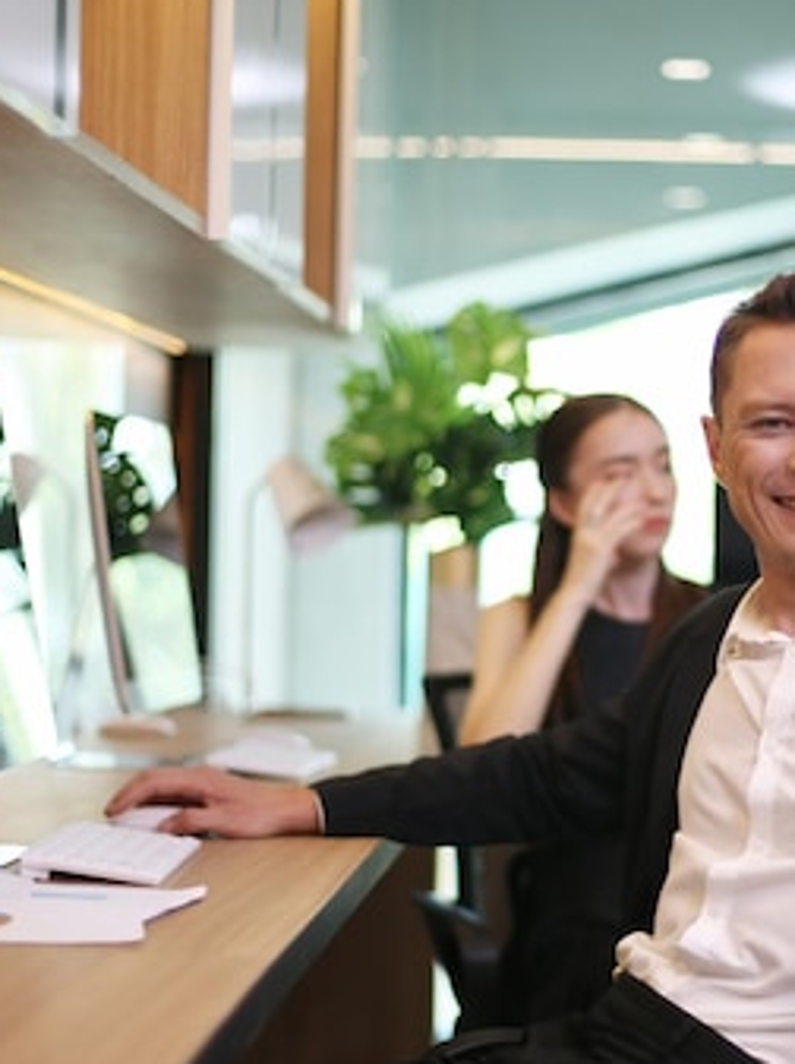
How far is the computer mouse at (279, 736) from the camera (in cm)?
429.7
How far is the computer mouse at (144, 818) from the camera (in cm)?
281.2
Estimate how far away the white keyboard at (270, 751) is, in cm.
378.1
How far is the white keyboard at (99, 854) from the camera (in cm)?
249.6
